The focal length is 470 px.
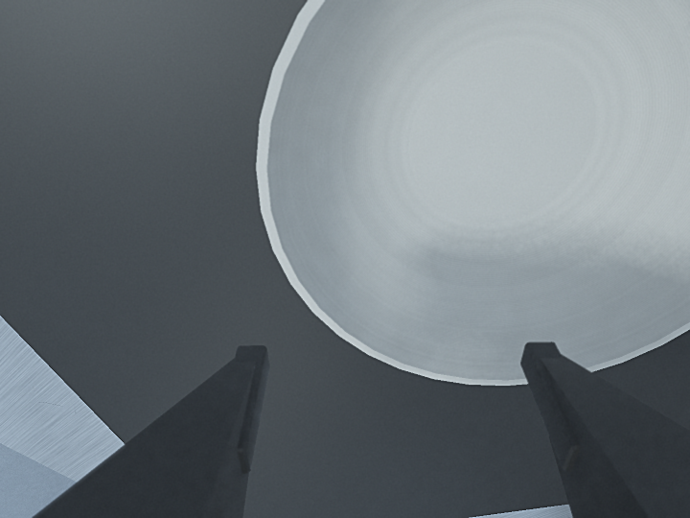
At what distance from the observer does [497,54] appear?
0.153 m

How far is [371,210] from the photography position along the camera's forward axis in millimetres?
179

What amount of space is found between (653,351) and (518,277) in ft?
0.310

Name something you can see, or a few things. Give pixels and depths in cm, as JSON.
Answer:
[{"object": "bowl", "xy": [484, 178], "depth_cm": 17.7}]

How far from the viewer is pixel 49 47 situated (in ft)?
0.530

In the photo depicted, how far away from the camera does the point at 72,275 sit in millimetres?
217

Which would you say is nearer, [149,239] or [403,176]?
[403,176]

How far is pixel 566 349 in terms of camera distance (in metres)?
0.177

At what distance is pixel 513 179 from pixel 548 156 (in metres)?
0.014

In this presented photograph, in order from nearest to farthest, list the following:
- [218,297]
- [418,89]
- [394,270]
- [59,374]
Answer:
[418,89] < [394,270] < [218,297] < [59,374]

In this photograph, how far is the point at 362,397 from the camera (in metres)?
0.255

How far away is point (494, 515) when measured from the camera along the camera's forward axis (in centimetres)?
31.5

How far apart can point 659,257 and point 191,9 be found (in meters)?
0.182

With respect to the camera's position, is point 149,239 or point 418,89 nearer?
point 418,89

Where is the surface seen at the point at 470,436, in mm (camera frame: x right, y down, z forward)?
(72, 102, 269)

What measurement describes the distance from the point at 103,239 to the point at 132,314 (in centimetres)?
4.2

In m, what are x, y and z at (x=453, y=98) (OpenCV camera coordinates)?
(0.037, -0.055, 0.161)

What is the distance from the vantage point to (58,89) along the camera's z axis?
0.556ft
